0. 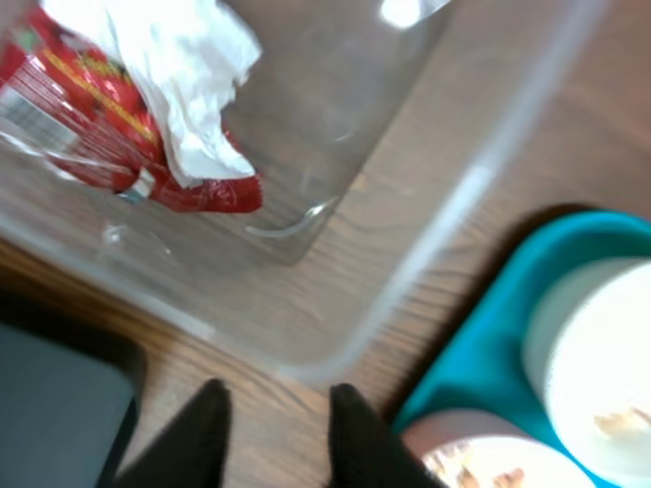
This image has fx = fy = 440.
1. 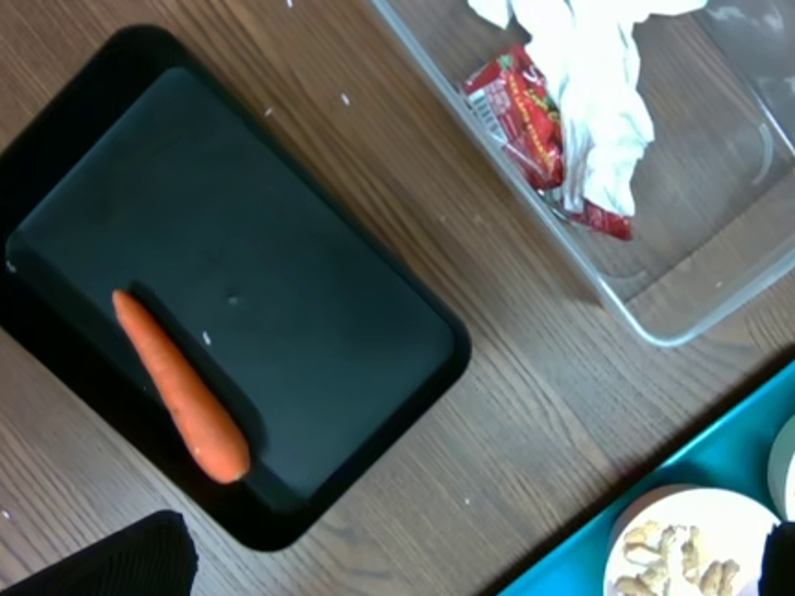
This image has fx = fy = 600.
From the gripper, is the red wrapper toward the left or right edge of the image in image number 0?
left
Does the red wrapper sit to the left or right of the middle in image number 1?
right
